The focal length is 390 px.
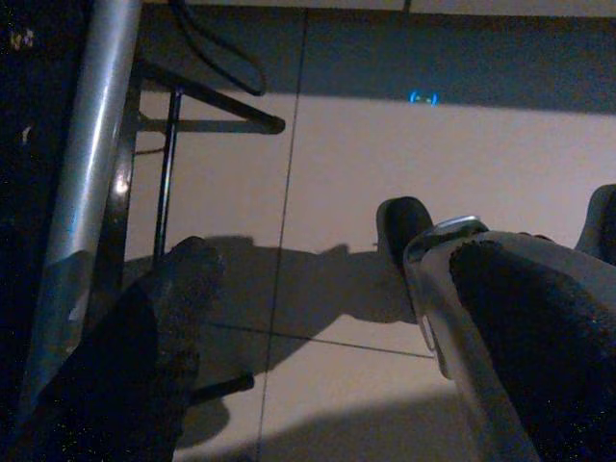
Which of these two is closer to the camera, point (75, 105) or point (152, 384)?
point (152, 384)

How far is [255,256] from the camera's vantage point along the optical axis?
62.3 cm

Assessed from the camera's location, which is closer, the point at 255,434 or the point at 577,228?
the point at 577,228

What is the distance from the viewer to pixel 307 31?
0.58m

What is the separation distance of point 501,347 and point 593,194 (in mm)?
593

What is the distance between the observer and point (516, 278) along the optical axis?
79 mm

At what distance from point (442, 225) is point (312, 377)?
390mm

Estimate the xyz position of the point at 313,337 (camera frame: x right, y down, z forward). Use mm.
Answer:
(6, 166, 616)

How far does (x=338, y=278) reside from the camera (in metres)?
0.61

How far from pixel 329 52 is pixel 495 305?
1.884 ft

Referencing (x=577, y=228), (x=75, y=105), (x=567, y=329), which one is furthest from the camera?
(x=577, y=228)

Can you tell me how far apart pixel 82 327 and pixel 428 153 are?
1.659ft

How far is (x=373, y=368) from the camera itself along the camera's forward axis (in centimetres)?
59.7

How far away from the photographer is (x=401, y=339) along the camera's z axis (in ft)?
1.94

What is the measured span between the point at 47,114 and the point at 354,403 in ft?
1.85

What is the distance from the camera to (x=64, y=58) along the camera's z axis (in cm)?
20.0

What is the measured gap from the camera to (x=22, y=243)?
19.5cm

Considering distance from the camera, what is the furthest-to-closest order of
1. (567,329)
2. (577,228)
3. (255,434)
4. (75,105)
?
(255,434) > (577,228) > (75,105) > (567,329)

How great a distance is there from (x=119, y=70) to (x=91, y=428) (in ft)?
0.61

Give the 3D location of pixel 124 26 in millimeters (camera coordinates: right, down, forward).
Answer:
(-92, -103, 193)

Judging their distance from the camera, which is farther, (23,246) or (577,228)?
(577,228)

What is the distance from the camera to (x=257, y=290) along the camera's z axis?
2.052 ft

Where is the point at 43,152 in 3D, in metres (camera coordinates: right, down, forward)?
(-0.136, -0.041, 0.198)
